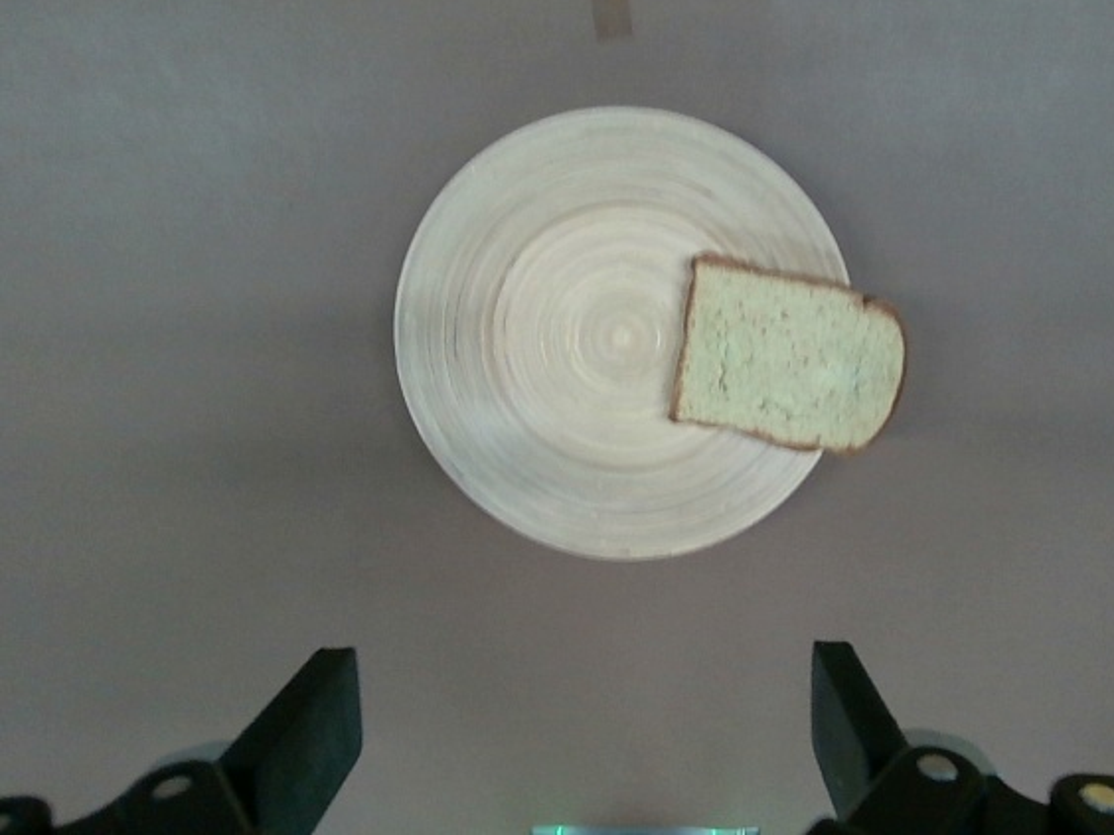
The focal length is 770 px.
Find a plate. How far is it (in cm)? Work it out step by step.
Location: (542, 293)
Opposite edges: (580, 553), (649, 110)
Size in pixels = sqrt((649 - 580)^2 + (553 - 110)^2) = 448 px
Actual size ≈ 30.2 cm
Distance = focal length * actual size / size in pixels = 770 * 30.2 / 448 = 51.9 cm
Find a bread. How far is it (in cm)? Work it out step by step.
Location: (793, 360)
Opposite edges: (684, 335), (902, 385)
Size in pixels = sqrt((902 - 684)^2 + (385 - 335)^2) = 224 px
Actual size ≈ 14.0 cm
Distance = focal length * actual size / size in pixels = 770 * 14.0 / 224 = 48.1 cm
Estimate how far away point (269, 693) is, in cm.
62.2
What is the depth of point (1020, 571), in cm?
57.1
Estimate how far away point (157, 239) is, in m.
0.531
